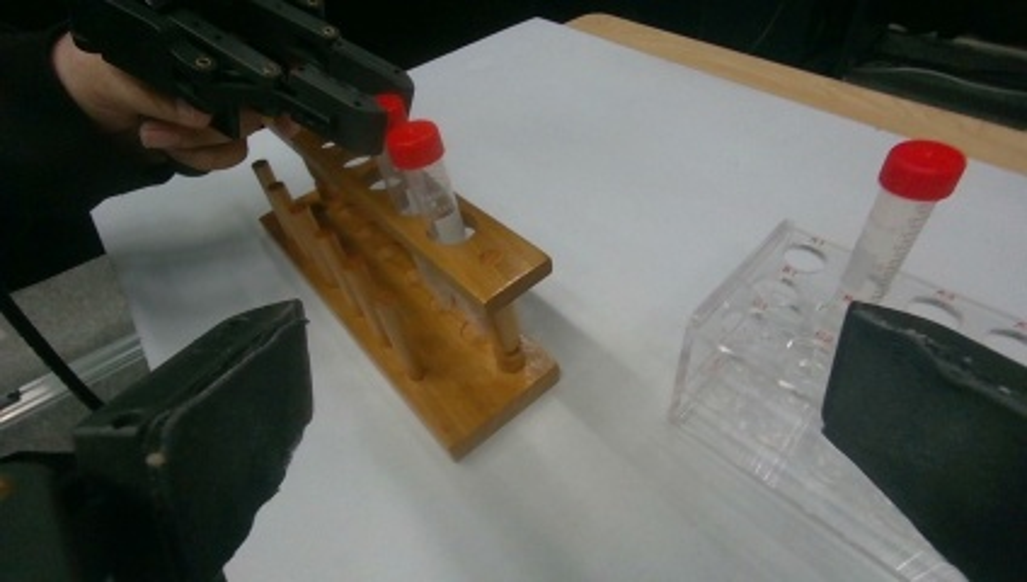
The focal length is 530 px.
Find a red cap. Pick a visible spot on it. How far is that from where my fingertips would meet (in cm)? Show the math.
Where the fingertips would meet: at (554, 321), depth ~ 11.2 cm
Red cap: at (926, 163), depth ~ 16.3 cm
Forward = object depth - fingertip depth = 16.3 - 11.2 = 5.1 cm
Right of the fingertips ~ 12.0 cm
Down from the fingertips ~ -4.6 cm
Straight-line distance = sqrt(forward**2 + right**2 + down**2) = sqrt(5.1**2 + 12.0**2 + (-4.6)**2) = 13.8 cm
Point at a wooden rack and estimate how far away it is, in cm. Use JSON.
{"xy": [422, 297], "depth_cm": 30.2}
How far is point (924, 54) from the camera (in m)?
1.661
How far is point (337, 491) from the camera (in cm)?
24.2
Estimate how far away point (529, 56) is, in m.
0.554
